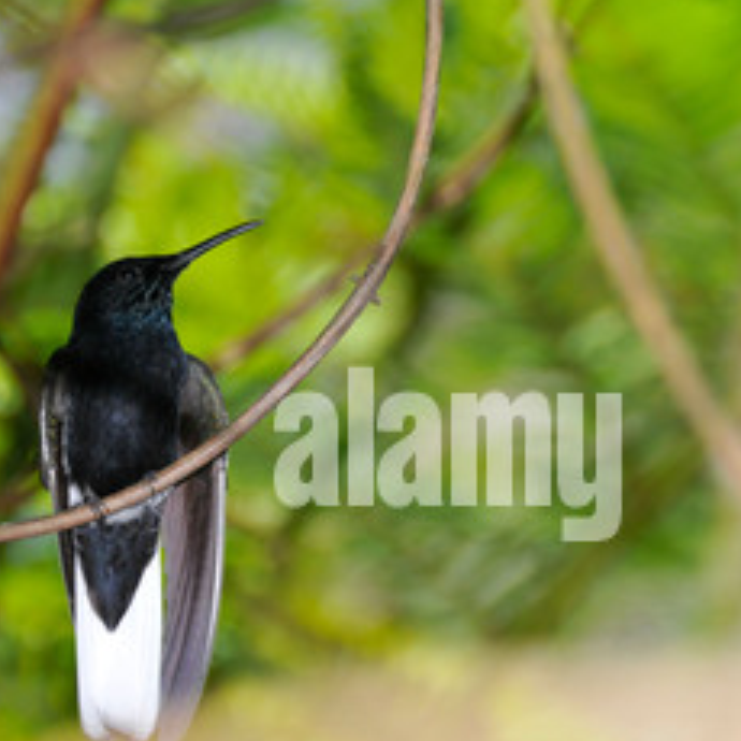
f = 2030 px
Query: Any idea how far pixel <471, 723> is from the black hummingbird located at <117, 449>? [centimetres] Digits only.
Result: 9.7
Query: Estimate the camera's range to pixel <188, 642>. [centimetres] Digits only.
Result: 43.5
Query: What's the range from the camera to the black hummingbird located at <117, 449>? [centimetres] Digits only.
Result: 43.0
Query: i need the depth for pixel <317, 75>
[centimetres] Digits only.
Result: 44.7
Query: Less than 70cm between the lens and pixel <471, 723>?
Result: yes
Query: So how far is pixel <594, 314> from pixel <188, 642>? [centimetres] Digits only.
Result: 11.4
Query: Is the separation between pixel <594, 314> and the camera under 110cm?
Result: yes
